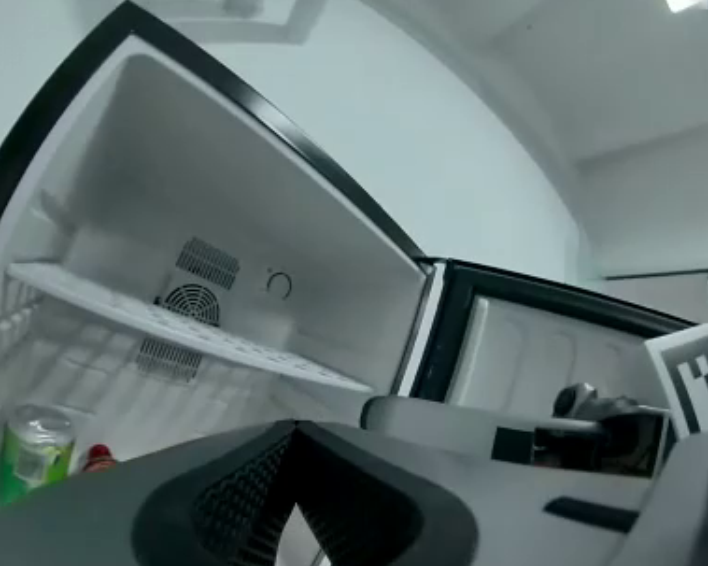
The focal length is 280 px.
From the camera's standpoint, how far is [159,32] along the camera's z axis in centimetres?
11.8

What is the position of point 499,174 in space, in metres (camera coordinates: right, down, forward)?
(0.737, -0.528, 1.325)

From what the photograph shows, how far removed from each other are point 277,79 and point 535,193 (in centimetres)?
151.5

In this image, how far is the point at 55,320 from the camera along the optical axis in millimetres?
211

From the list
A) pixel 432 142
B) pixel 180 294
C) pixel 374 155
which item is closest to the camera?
pixel 180 294

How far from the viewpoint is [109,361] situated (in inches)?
10.36

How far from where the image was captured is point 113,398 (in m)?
0.265

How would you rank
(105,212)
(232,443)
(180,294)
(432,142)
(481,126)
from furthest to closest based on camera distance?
(481,126) → (432,142) → (180,294) → (105,212) → (232,443)

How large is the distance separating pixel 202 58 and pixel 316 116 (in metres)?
0.738

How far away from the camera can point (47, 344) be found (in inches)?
8.03

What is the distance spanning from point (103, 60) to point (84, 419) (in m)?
0.392

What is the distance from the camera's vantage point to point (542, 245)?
1.490 m

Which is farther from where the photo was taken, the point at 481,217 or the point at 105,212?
the point at 481,217

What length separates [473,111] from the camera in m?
1.311

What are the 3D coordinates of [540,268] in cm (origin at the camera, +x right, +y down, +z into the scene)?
(101.2, -7.7, 144.3)

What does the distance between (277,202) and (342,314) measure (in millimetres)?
206

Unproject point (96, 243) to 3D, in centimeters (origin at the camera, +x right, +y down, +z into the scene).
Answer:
(-30.0, -4.8, 24.4)

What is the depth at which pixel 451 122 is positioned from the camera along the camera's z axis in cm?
117.0

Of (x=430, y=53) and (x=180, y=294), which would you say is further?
(x=430, y=53)

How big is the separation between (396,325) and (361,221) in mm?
154

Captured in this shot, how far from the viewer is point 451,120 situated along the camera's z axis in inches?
46.16

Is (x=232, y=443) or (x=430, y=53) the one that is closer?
(x=232, y=443)

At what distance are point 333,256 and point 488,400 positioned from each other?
0.262 meters
